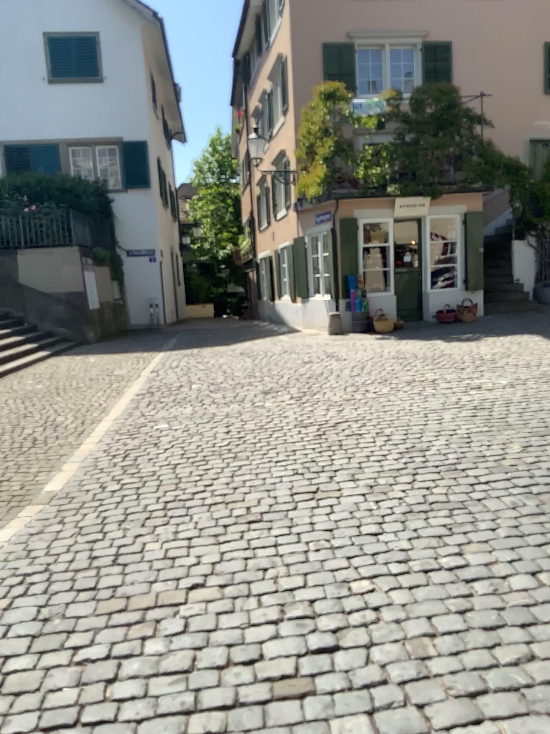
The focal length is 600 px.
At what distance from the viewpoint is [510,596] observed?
271cm

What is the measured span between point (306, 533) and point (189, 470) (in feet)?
5.04

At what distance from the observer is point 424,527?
3502 mm

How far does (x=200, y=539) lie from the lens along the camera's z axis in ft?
11.8

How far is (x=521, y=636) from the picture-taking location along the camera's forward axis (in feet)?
7.92

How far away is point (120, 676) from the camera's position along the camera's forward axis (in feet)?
7.87

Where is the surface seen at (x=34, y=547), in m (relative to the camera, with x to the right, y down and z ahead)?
(-1.49, 1.13, 3.70)

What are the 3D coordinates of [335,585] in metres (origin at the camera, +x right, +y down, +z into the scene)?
(0.29, 1.08, 2.95)

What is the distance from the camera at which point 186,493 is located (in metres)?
4.37

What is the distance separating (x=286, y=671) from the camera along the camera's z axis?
2.34m

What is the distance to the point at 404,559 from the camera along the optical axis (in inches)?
124

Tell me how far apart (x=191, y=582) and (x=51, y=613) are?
689 mm

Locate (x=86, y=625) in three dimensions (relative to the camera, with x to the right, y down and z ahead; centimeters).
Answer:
(-88, 121, 279)

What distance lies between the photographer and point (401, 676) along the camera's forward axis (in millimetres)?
2248

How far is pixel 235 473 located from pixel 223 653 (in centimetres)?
223

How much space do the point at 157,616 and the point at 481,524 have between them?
73.7 inches
